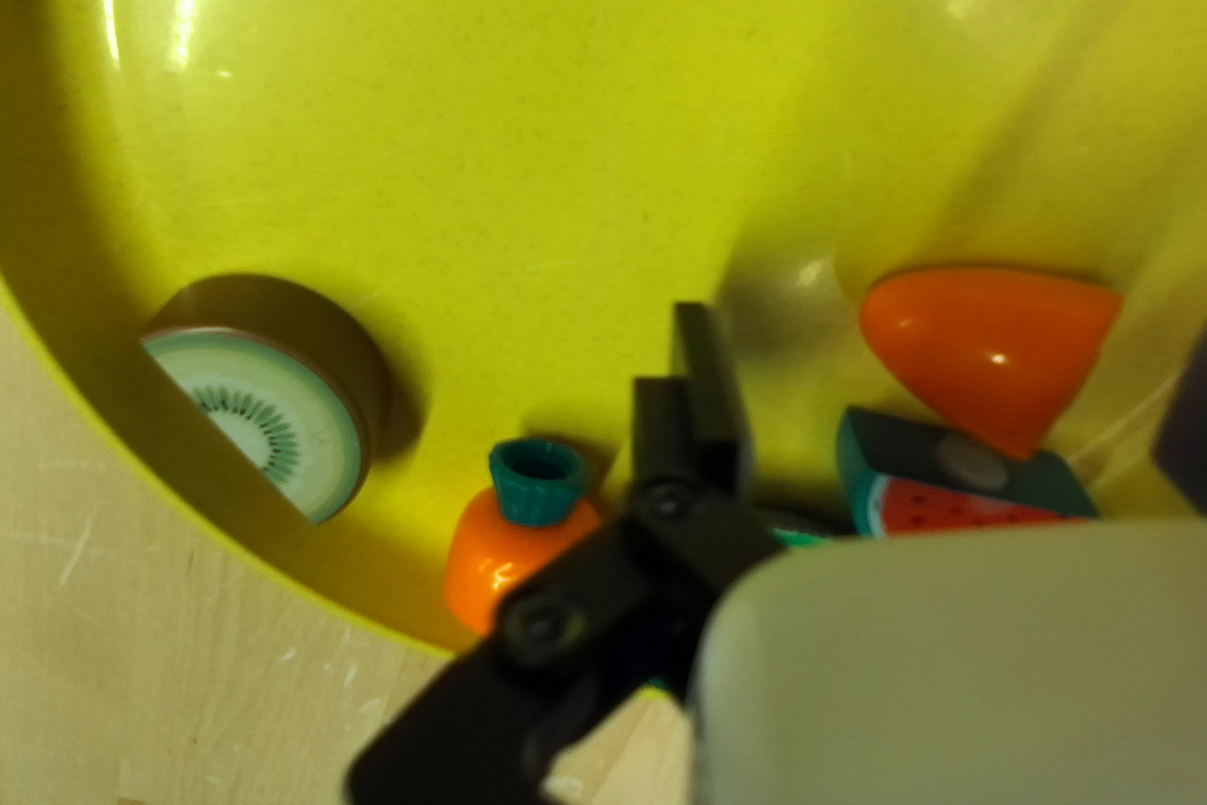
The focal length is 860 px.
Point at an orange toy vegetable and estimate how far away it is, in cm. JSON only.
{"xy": [985, 336], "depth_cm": 15.5}
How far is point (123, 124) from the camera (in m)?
0.151
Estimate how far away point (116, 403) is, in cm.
16.0
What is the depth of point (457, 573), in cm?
17.5
